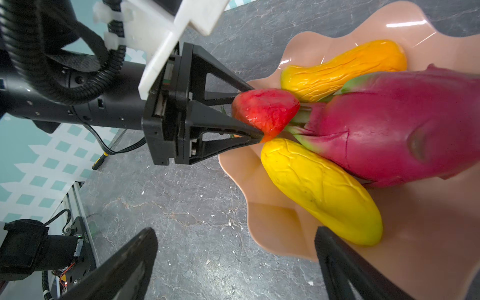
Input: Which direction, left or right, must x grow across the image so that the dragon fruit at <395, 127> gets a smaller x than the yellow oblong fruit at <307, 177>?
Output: left
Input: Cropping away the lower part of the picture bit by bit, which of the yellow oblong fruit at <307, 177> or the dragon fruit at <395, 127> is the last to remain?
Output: the dragon fruit
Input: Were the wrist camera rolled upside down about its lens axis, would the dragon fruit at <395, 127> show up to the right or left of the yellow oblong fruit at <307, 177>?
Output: left
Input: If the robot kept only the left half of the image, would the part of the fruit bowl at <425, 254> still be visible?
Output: no
